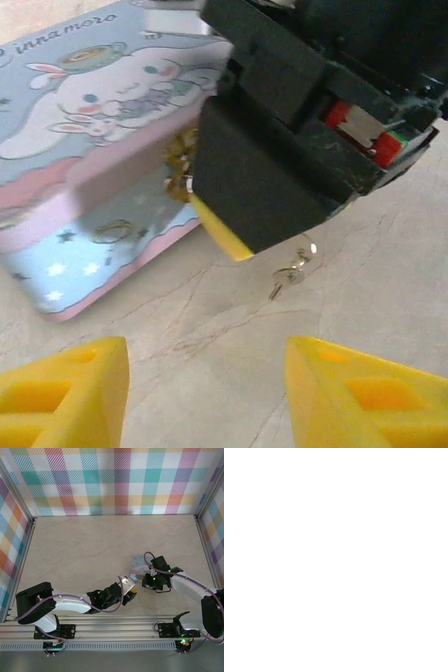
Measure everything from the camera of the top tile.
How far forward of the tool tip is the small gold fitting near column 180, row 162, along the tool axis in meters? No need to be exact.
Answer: 0.10
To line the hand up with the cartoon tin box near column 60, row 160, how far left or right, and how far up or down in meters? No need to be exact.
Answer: left: 0.06, up: 0.02
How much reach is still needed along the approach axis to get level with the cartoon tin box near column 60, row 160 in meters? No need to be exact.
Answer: 0.08
